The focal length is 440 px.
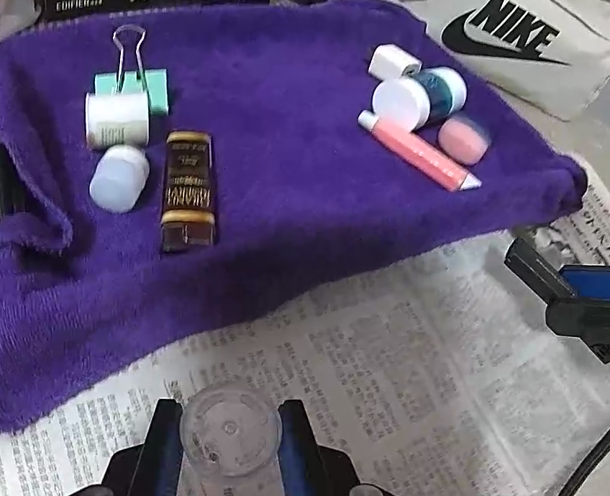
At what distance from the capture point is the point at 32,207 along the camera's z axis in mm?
149

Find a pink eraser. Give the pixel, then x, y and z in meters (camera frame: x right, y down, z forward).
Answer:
(462, 140), at (0.106, -0.072, 0.275)

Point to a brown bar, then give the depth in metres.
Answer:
(189,190), 0.190 metres

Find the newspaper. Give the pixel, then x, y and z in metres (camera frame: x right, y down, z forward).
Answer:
(416, 377), at (0.049, 0.054, 0.180)

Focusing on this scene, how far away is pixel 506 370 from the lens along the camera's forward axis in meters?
0.196

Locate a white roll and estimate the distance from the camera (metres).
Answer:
(117, 119), 0.192 metres

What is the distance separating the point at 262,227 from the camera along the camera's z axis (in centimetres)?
20.1

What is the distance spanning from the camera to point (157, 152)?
21.5cm

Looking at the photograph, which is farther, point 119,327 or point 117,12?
point 117,12

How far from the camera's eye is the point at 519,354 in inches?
8.03

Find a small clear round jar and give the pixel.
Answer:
(230,438)

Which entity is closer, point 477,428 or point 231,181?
point 477,428

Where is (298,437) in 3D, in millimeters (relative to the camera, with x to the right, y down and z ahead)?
(-1, 44, 98)

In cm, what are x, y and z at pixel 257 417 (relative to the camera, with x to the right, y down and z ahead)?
(-1.1, 4.3, 10.6)

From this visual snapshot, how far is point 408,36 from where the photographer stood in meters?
0.345

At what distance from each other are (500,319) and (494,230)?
2.41 inches

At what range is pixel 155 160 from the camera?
21.1 centimetres

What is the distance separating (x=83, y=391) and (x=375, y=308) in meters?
0.128

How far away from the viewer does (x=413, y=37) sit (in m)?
0.343

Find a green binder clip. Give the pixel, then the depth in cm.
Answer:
(135, 78), 22.3 cm

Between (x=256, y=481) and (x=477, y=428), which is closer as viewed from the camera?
(x=256, y=481)

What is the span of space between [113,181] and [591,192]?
369 mm

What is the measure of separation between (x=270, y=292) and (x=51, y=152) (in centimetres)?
13.0
